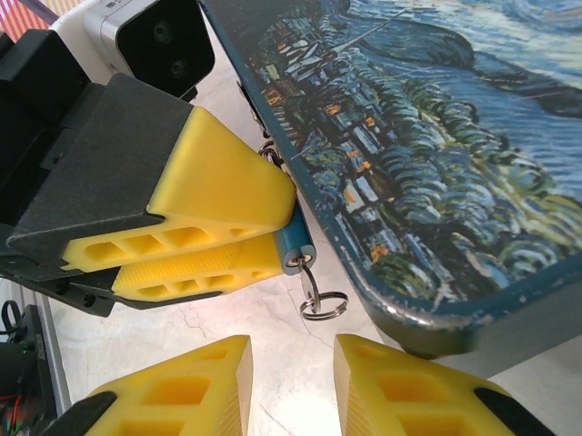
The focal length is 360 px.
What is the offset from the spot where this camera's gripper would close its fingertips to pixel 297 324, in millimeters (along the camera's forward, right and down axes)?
(108, 5, 24)

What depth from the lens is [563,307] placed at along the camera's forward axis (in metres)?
0.07

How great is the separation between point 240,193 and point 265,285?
0.451ft

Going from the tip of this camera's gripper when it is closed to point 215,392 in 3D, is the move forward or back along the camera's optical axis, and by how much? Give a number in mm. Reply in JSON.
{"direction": "back", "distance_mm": 29}

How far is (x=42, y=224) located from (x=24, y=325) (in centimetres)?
46.6

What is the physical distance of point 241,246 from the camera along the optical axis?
107mm

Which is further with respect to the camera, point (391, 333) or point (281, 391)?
point (281, 391)

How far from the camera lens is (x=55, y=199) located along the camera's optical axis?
0.289 ft

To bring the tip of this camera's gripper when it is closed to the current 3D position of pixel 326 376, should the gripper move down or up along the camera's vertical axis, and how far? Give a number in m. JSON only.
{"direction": "down", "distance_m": 0.044}

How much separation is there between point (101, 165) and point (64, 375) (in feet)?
1.21

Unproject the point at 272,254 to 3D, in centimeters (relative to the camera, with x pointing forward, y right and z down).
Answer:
(11.2, -0.4, 1.1)

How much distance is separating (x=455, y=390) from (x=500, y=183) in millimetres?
38

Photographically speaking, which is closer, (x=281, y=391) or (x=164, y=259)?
(x=164, y=259)

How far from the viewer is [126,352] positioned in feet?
0.99

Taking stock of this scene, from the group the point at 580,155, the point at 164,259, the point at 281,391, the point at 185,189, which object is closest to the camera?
the point at 580,155

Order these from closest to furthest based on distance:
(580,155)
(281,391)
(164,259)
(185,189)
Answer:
1. (580,155)
2. (185,189)
3. (164,259)
4. (281,391)

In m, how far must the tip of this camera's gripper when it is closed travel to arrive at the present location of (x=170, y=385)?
0.03

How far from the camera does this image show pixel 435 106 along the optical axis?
7.9 centimetres

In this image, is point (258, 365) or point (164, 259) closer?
point (164, 259)

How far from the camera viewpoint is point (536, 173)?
0.209 ft

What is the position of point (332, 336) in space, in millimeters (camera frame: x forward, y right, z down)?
(185, 24, 61)

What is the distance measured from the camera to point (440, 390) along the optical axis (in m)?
0.06

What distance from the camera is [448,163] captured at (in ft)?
0.23

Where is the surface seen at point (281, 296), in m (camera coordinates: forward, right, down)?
(0.215, -0.003, 0.047)

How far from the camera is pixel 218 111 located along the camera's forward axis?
1.136ft

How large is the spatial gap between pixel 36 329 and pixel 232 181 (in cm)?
45.8

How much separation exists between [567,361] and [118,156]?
0.16 m
